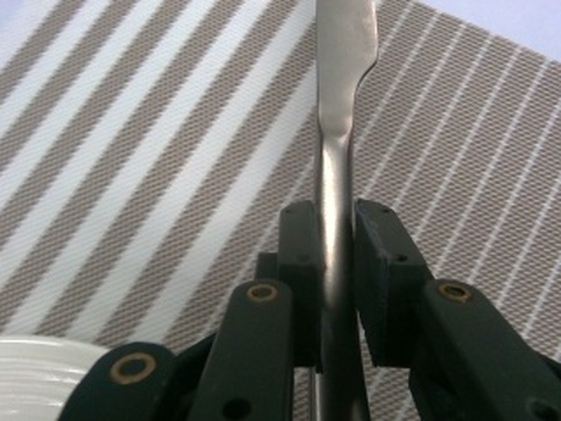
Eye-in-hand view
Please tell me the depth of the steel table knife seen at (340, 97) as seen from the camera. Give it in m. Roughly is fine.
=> Roughly 0.10 m.
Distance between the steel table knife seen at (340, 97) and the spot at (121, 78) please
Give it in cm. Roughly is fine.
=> That's roughly 12 cm.
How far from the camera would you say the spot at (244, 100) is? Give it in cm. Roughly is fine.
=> The spot at (244, 100) sits about 17 cm away.
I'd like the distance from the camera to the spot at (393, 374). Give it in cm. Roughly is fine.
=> It's about 13 cm away.
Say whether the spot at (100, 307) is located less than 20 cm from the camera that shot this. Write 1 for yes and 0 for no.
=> 1
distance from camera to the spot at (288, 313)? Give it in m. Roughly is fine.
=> Looks like 0.07 m.
